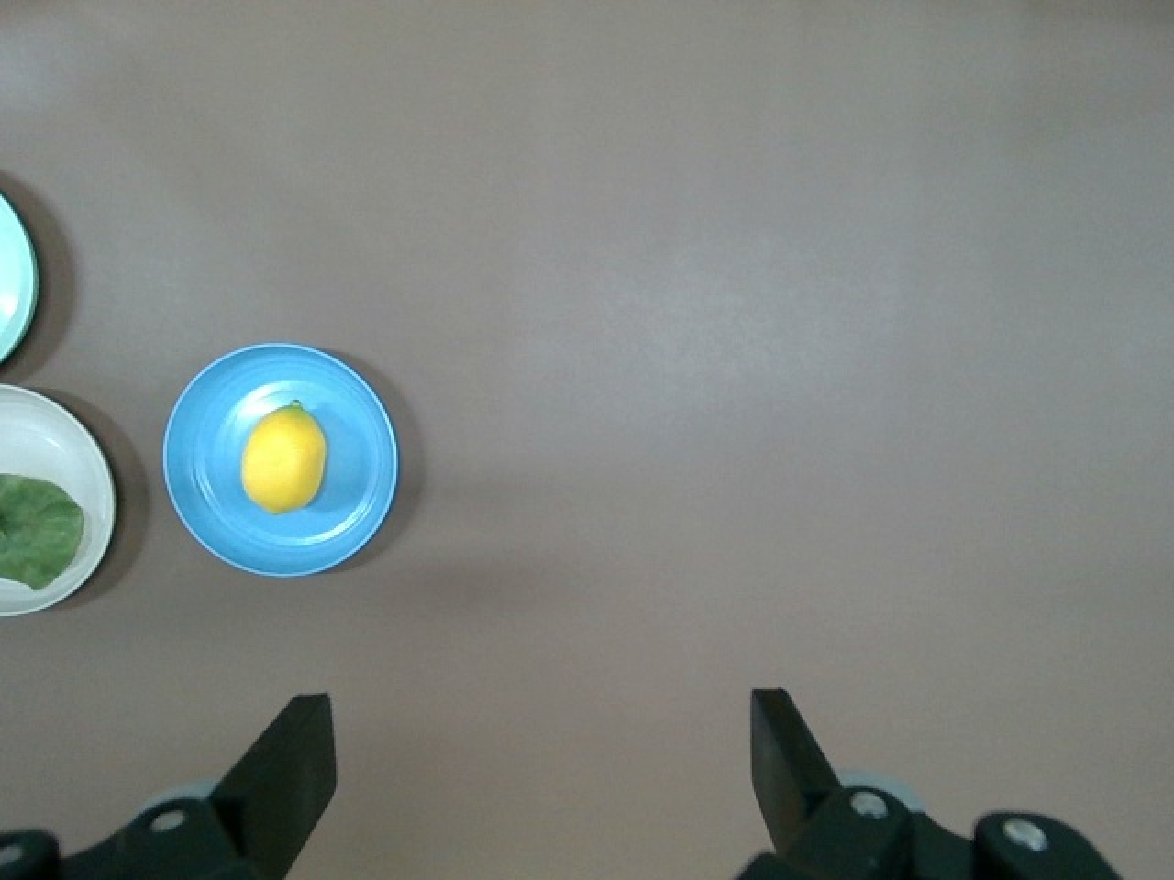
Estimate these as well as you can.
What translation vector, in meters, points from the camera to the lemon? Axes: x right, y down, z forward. (-0.245, 0.014, 0.562)
